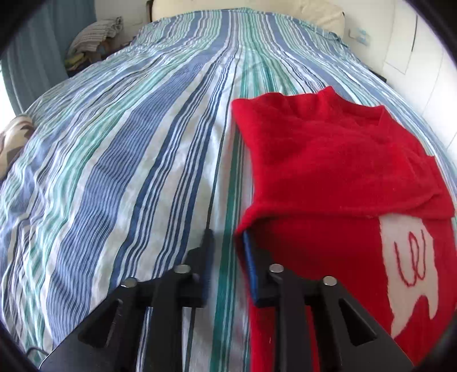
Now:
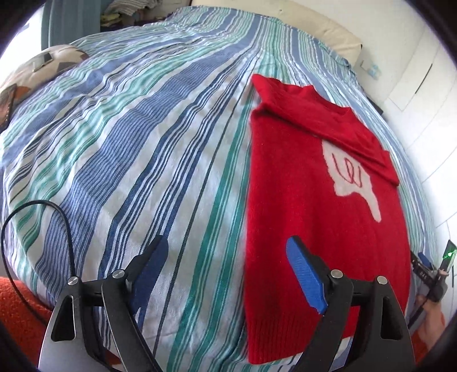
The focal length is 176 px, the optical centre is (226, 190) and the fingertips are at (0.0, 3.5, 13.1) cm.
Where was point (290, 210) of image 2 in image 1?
out of view
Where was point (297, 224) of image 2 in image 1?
out of view
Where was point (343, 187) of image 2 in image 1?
[405, 310]
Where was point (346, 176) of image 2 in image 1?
[409, 277]
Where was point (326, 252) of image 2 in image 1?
out of view
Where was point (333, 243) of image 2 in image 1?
out of view
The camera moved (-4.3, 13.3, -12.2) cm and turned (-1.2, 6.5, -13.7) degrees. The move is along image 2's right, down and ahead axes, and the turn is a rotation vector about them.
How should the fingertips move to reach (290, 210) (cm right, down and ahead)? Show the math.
In image 1: out of view, so can't triangulate
Depth ~ 15.6 cm
Right of the camera ~ 6.0 cm
Down from the camera ~ 1.9 cm
From the fingertips = (right, down, depth) - fingertips = (6.0, 1.9, 15.6) - (0.0, 3.5, 13.1) = (6.0, -1.6, 2.5) cm
Would closing now pinch that exact spot? no
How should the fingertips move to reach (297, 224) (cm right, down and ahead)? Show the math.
In image 1: out of view, so can't triangulate
Depth ~ 14.8 cm
Right of the camera ~ 6.4 cm
Down from the camera ~ 3.1 cm
From the fingertips = (right, down, depth) - fingertips = (6.4, 3.1, 14.8) - (0.0, 3.5, 13.1) = (6.4, -0.4, 1.7) cm
Would closing now pinch that exact spot? no
